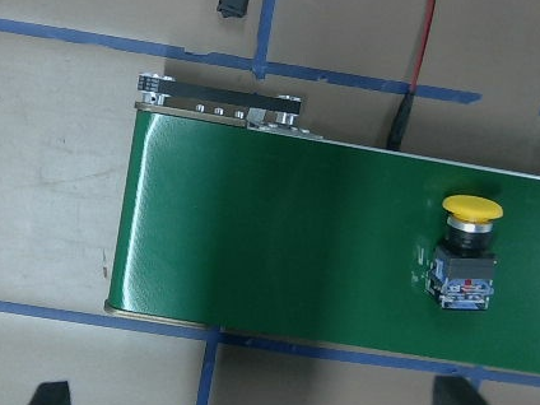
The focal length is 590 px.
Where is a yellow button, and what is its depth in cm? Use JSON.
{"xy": [473, 209], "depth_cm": 41.7}
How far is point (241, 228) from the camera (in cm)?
43.0
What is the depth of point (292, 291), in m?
0.44
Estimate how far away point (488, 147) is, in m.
0.50
